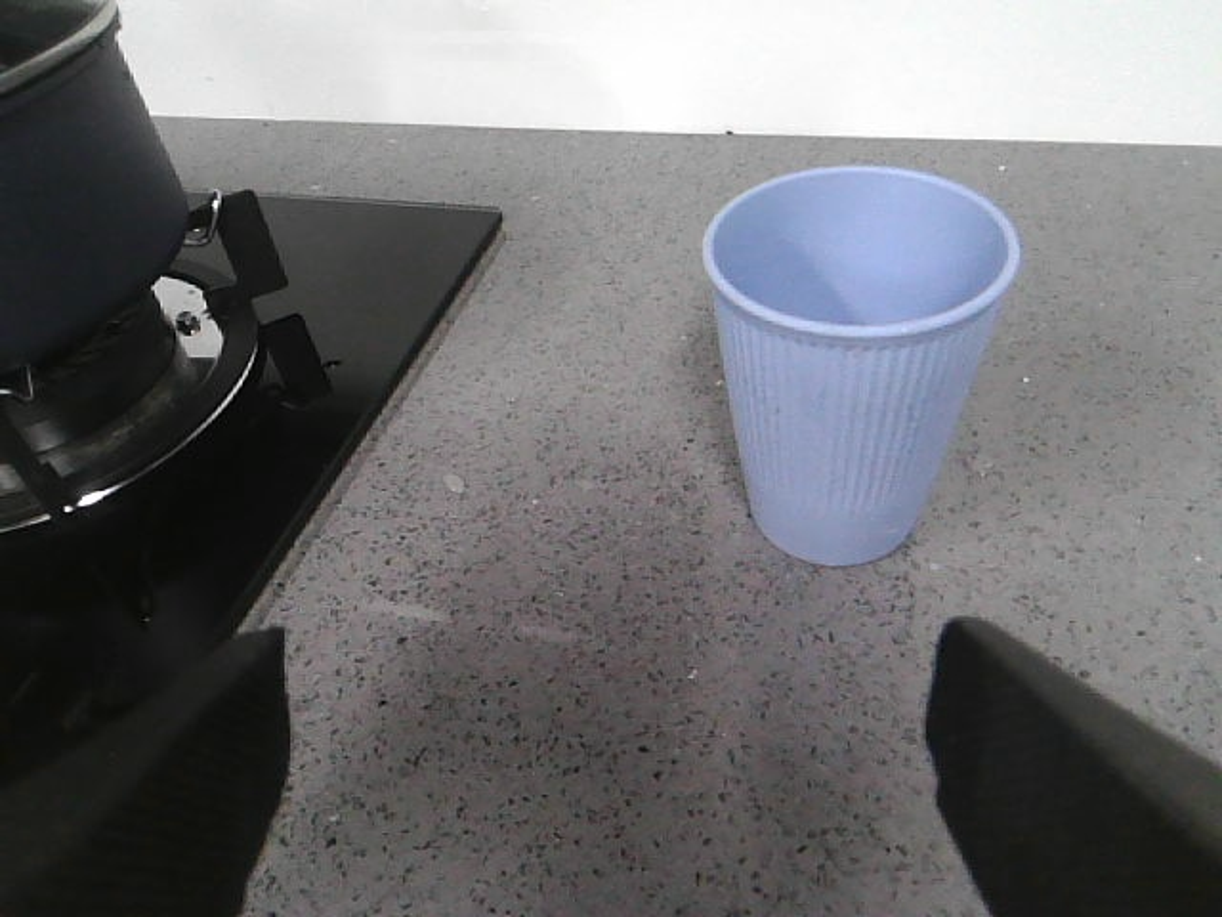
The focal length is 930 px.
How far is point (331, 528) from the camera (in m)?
0.34
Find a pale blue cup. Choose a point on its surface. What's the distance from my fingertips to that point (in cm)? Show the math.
Where the fingertips would meet: pixel (623, 692), depth: about 11.7 cm
Pale blue cup: pixel (860, 365), depth: about 23.1 cm
Ahead = object depth - fingertip depth = 23.1 - 11.7 = 11.4 cm
Right of the fingertips: about 5.9 cm
Down from the fingertips: about -5.0 cm
Total distance = sqrt(ahead^2 + right^2 + down^2) = sqrt(11.4^2 + 5.9^2 + (-5.0)^2) = 13.8 cm
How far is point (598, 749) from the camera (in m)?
0.27
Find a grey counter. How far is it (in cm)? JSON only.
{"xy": [575, 633], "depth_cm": 29.9}
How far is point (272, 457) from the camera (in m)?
0.36
